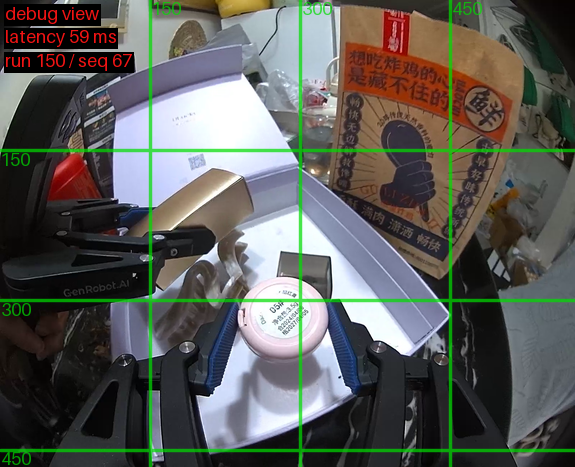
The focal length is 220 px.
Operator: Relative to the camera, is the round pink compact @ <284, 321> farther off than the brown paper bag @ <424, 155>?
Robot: Nope.
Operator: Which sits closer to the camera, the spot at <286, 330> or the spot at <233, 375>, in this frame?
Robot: spot at <286, 330>
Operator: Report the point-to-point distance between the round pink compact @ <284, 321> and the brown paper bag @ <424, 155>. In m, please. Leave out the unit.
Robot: 0.16
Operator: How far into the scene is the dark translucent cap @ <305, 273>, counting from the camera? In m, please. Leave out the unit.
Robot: 0.17
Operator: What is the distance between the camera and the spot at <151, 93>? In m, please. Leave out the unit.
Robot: 0.24
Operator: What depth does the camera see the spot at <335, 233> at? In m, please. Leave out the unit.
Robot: 0.22
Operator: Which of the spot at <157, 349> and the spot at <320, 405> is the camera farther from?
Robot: spot at <157, 349>
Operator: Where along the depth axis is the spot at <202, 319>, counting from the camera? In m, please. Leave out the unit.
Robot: 0.17
